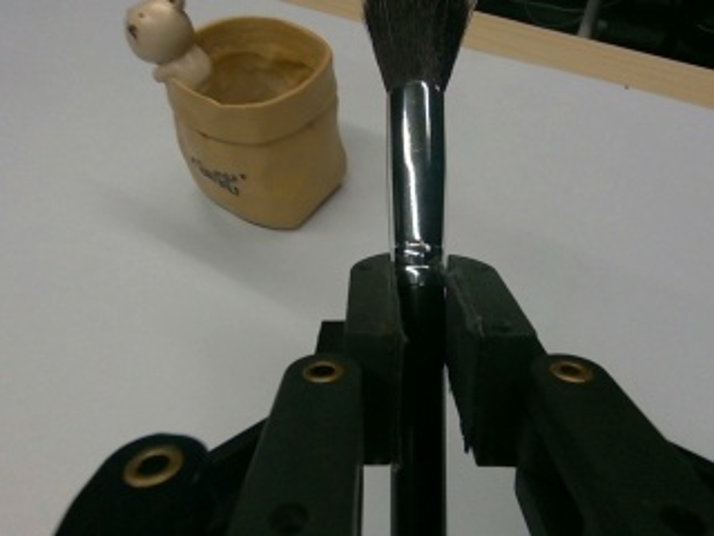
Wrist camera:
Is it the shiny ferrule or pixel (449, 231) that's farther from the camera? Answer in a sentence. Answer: Of the shiny ferrule and pixel (449, 231), the one with the larger depth is pixel (449, 231).
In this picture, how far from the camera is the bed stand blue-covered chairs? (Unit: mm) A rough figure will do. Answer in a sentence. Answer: No bed stand blue-covered chairs in view, so I can't say.
